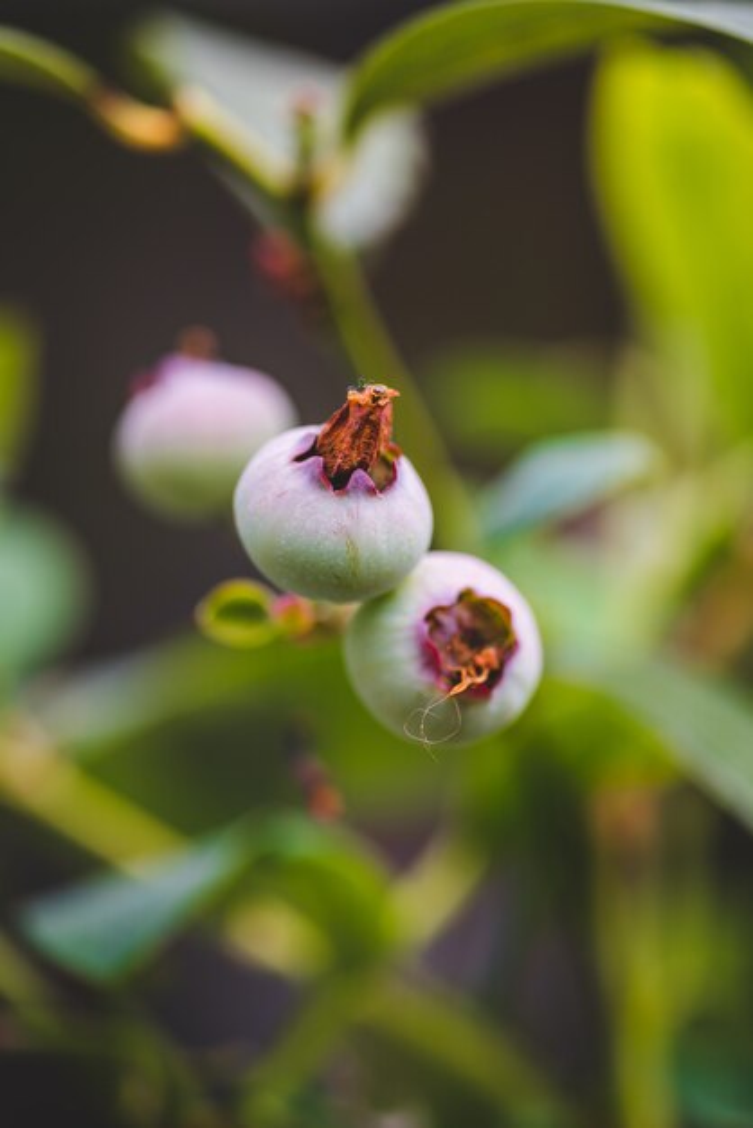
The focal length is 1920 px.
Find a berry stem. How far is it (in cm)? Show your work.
Pixel: (395, 370)
Opposite edges: (308, 233), (471, 550)
Apparent size = √((471 − 308)² + (550 − 233)²) = 356 px
Actual size ≈ 2.8 cm
Depth = focal length × actual size ÷ apparent size = 1920 × 2.8 ÷ 356 = 15.1 cm
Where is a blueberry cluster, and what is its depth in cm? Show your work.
Pixel: (339, 539)
Opposite edges: (159, 370), (523, 709)
Apparent size = √((523 − 159)² + (709 − 370)²) = 497 px
Actual size ≈ 2.9 cm
Depth = focal length × actual size ÷ apparent size = 1920 × 2.9 ÷ 497 = 11.2 cm
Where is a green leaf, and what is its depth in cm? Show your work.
Pixel: (200, 887)
Opposite edges: (24, 930), (377, 869)
Apparent size = √((377 − 24)² + (930 − 869)²) = 358 px
Actual size ≈ 2.8 cm
Depth = focal length × actual size ÷ apparent size = 1920 × 2.8 ÷ 358 = 15.0 cm
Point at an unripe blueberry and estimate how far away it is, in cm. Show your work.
Pixel: (335, 505)
Opposite edges: (296, 591), (388, 388)
Apparent size = √((388 − 296)² + (591 − 388)²) = 223 px
Actual size ≈ 1.3 cm
Depth = focal length × actual size ÷ apparent size = 1920 × 1.3 ÷ 223 = 11.2 cm
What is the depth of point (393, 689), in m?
0.111
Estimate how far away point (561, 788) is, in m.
0.162
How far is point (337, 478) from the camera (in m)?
0.109
